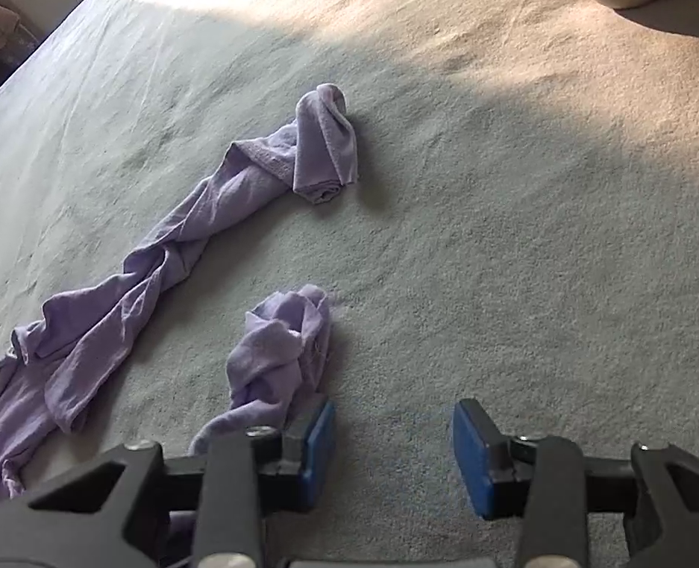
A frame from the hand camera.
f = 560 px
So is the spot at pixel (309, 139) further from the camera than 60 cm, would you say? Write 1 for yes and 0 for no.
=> 0
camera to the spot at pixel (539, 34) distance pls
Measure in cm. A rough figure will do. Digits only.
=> 24
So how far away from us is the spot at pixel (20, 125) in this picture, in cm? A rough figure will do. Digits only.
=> 87
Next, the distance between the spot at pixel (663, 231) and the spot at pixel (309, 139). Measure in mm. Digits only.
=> 173
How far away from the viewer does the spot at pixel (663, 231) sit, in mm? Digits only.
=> 166
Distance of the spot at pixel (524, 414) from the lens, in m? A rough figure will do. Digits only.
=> 0.17
